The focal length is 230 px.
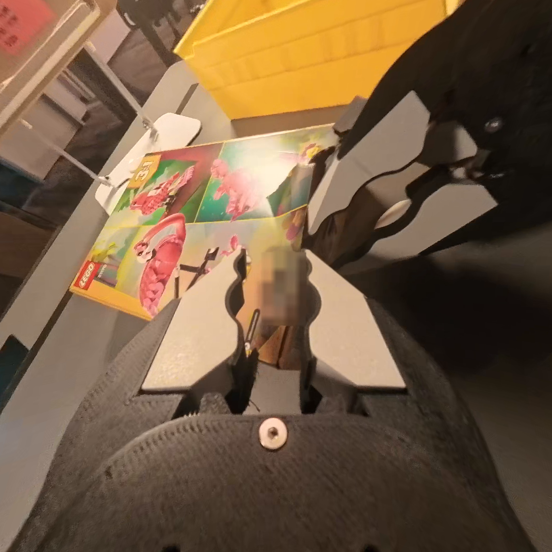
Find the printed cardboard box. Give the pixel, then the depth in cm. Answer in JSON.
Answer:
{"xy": [191, 227], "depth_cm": 20.8}

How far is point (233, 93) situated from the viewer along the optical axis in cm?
31.6

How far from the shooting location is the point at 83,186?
2.311 metres

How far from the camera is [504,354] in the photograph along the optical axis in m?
0.140

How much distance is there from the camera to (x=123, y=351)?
0.238 ft

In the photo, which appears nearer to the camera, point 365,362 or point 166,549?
point 166,549

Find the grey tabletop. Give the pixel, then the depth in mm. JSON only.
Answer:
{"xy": [89, 343], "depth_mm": 299}

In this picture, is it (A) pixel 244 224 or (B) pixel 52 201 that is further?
(B) pixel 52 201

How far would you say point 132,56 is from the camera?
3296mm

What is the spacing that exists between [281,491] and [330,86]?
1.114ft

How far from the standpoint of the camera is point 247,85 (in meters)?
0.298

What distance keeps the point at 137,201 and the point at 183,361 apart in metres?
0.257

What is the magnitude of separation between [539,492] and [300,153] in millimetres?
248

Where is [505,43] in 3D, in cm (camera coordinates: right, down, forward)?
(8.5, -8.6, 8.6)

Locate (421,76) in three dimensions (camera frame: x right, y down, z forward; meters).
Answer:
(0.063, -0.086, 0.100)

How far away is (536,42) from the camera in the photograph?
8.4 cm

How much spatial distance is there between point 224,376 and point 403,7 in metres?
0.289

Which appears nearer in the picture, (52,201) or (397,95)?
(397,95)

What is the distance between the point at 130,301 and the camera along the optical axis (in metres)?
0.204
